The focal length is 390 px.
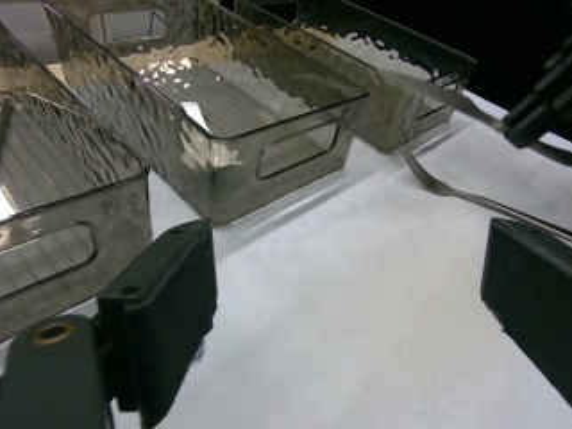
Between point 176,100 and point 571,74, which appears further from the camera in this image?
point 176,100

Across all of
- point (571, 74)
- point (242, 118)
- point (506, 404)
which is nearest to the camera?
point (506, 404)

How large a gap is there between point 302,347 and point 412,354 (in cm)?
6.8

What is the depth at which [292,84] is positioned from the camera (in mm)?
381

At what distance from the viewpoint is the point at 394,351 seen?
0.764 ft

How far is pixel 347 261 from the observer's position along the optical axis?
0.923ft

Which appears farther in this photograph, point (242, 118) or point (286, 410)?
point (242, 118)

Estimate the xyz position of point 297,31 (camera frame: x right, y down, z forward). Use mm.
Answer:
(13, -195, 411)

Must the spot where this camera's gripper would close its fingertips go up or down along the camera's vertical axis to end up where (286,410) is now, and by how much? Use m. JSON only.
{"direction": "down", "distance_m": 0.094}

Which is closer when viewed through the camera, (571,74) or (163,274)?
(163,274)

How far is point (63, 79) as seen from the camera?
0.412 meters

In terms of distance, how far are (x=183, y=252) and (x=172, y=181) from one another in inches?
9.14

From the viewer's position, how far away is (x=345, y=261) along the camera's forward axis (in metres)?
0.281

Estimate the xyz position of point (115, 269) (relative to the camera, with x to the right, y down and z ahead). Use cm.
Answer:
(-9.7, 3.1, 23.0)

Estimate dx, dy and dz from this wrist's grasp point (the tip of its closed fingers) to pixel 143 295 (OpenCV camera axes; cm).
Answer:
(-4.4, 0.6, -4.3)

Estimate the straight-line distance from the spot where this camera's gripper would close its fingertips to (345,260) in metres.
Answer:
0.173

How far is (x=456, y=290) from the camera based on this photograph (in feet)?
0.904

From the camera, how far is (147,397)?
7.3cm

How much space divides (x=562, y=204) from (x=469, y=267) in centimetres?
17.5

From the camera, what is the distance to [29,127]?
34.1 cm

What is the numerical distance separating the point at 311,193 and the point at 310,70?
0.118 m

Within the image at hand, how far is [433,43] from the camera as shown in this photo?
45.7cm

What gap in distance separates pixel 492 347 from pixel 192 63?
43.1 centimetres

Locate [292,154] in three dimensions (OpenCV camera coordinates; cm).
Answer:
(0.7, -5.6, 36.7)

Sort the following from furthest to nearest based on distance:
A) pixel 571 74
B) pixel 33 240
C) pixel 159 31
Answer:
pixel 159 31 > pixel 571 74 > pixel 33 240

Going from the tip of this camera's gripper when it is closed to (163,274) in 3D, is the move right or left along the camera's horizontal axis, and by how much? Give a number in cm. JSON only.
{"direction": "left", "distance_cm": 4.3}

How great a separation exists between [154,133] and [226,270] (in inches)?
4.63
